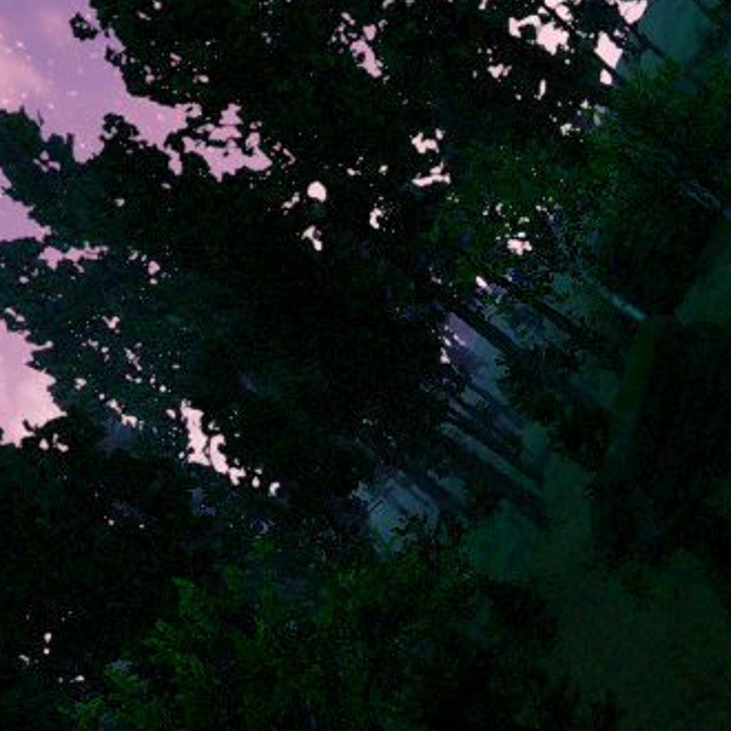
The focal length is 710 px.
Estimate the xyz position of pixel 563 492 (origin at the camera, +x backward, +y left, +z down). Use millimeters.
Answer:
(-39944, -11711, 7476)

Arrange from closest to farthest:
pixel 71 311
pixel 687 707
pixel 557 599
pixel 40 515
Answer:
pixel 687 707
pixel 557 599
pixel 40 515
pixel 71 311

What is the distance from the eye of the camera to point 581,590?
2786 centimetres

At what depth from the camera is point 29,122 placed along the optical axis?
283ft

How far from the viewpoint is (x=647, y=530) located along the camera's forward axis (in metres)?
23.8

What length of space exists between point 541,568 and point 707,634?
679 inches

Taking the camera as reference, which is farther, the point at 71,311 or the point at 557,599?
the point at 71,311

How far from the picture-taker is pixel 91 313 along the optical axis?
276ft

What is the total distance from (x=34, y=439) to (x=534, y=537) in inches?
1304

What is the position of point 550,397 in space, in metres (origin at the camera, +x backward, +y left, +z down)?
(-27.03, -7.37, 1.29)

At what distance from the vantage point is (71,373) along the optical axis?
273ft

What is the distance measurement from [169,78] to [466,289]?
2183 cm

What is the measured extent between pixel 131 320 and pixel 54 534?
140 ft

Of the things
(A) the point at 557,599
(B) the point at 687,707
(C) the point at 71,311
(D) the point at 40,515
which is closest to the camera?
(B) the point at 687,707

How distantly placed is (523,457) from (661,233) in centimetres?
2416

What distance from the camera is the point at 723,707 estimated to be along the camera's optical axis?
14507mm

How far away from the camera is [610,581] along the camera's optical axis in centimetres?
2522

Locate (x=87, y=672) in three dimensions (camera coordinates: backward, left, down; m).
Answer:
(-40.34, 14.35, 16.38)

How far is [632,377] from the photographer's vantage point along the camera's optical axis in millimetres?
23945

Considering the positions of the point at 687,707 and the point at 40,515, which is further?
the point at 40,515

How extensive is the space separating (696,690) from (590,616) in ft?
28.4

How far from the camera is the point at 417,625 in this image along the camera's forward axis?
13.9 metres
